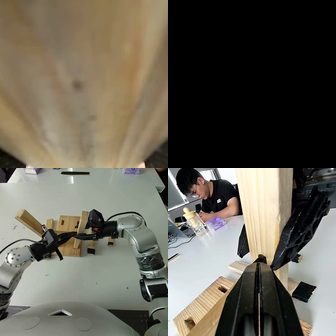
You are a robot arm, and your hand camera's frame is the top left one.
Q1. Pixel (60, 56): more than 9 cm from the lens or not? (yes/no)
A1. No.

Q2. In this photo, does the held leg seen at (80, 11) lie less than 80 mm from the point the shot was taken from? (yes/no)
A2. Yes.

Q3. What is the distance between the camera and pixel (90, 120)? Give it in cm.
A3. ~5.7 cm.

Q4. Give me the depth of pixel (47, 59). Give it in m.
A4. ~0.045 m.

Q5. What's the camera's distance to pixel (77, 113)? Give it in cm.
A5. ~5.5 cm.

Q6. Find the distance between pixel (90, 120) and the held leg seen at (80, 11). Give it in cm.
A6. ~2.8 cm.

